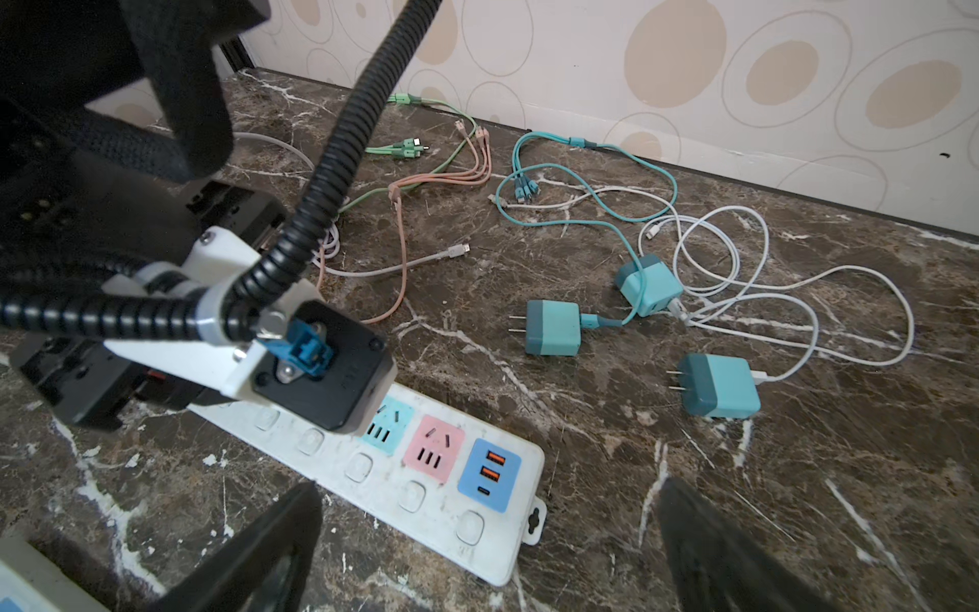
**In a mirror-image copy of this photo, is the short white power strip to the right or left of the plug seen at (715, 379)?**
Right

**Which side border of the image, left or right, has more space between it and the plug?**
Left

